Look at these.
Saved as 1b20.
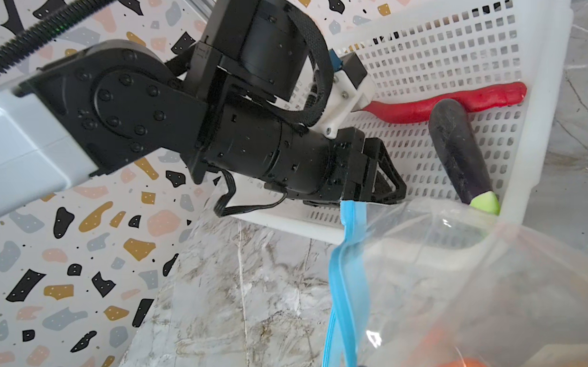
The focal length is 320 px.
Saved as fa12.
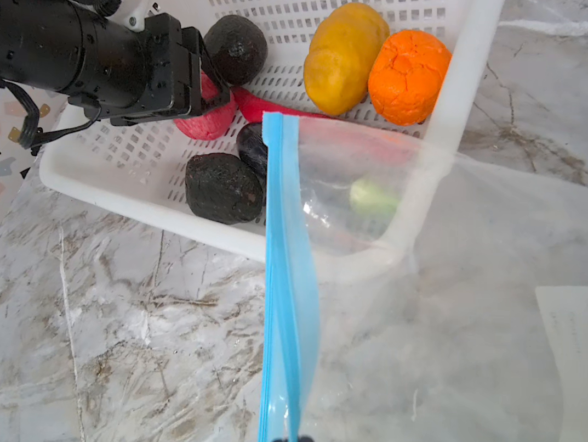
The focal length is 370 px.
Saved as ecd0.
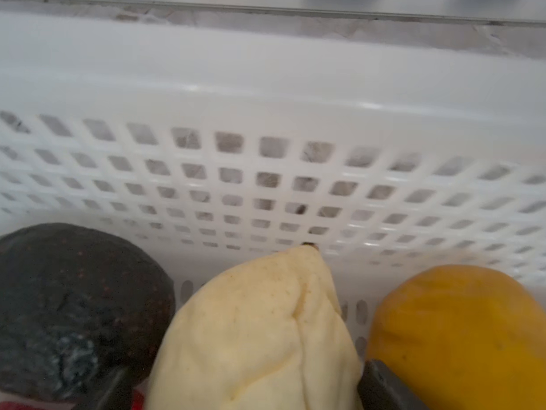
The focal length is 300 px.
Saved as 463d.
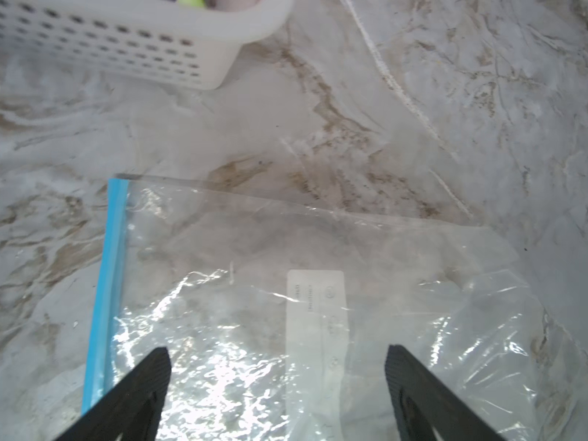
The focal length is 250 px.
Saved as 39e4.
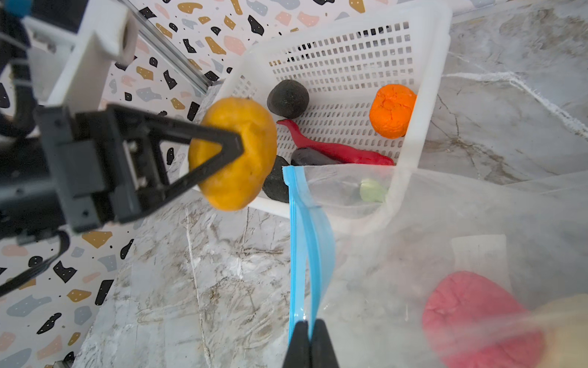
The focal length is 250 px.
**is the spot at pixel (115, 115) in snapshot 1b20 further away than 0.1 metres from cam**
Yes.

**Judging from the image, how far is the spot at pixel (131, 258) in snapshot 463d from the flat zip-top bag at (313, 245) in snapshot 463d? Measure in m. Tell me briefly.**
Best guess: 0.144 metres.

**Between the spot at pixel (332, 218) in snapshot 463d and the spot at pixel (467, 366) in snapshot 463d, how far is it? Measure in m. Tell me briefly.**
0.190 metres

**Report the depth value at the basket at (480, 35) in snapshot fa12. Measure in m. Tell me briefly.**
Somewhere near 0.194 metres.

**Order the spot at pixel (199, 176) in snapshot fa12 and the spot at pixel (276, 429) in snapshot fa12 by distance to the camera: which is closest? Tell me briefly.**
I'd say the spot at pixel (276, 429) in snapshot fa12.

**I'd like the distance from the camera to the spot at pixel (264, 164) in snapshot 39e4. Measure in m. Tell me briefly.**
0.195 metres or so.

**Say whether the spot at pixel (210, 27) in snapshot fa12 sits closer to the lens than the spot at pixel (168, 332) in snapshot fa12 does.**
No.

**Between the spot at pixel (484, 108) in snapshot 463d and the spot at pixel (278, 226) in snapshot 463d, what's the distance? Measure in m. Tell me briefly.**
Roughly 0.277 metres in a straight line.

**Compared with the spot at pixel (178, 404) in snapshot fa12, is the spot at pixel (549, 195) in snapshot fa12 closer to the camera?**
Yes.

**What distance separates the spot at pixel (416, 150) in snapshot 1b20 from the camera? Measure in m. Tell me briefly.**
Roughly 0.379 metres.

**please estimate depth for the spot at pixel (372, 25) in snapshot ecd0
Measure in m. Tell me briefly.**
Roughly 0.206 metres from the viewpoint.

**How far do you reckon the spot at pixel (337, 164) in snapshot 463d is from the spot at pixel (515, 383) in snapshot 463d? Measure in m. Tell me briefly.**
0.274 metres or so.

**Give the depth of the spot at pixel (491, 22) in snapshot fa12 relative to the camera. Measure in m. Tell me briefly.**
That's 0.195 metres.

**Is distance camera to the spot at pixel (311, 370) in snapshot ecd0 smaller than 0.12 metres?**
Yes.

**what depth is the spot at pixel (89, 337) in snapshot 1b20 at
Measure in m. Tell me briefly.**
It's about 0.665 metres away.

